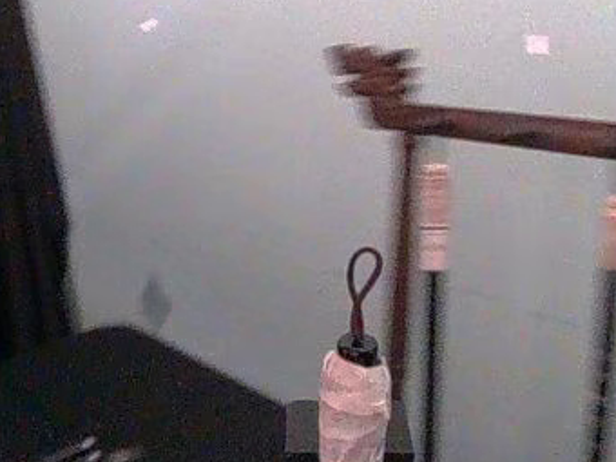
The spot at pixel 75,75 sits 34 inches from the camera.
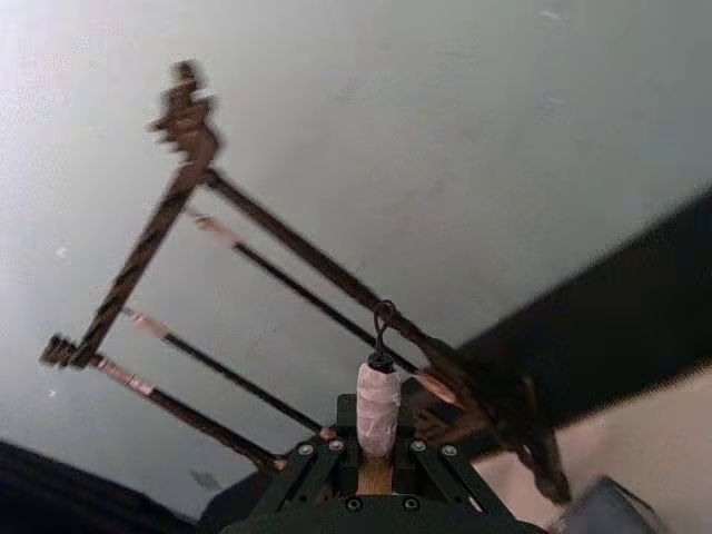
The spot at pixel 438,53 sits 14 inches from the camera.
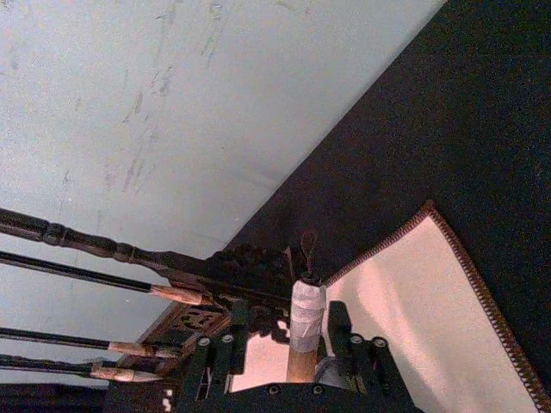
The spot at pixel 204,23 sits 11 inches from the camera.
